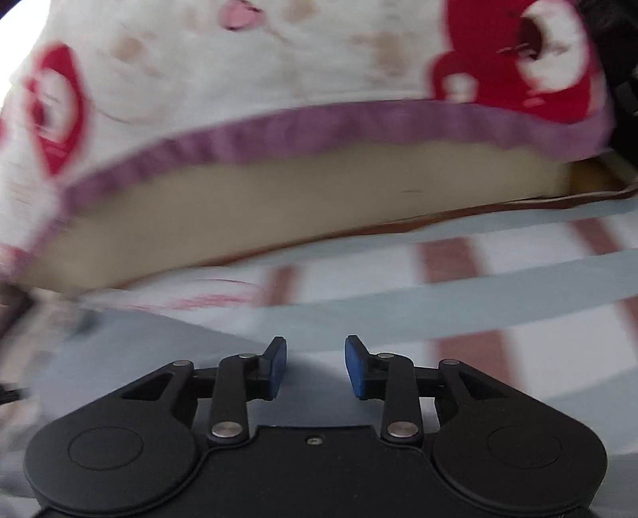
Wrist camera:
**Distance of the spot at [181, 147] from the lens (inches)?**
11in

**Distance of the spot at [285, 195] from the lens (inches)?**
14in

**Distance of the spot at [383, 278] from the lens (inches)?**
12in

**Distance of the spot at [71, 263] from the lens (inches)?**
20in

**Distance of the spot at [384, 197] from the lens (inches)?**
13in

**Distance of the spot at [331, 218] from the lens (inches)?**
15in

